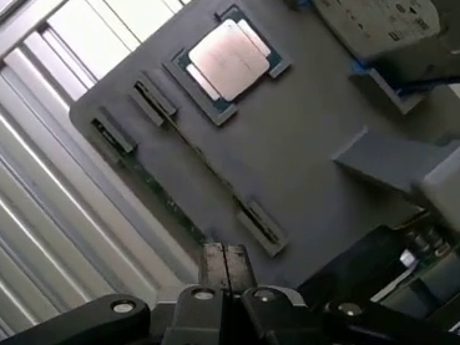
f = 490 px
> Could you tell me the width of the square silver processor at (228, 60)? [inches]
Roughly 1.9 in.
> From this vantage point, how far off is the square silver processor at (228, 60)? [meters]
Somewhere near 0.315 m.
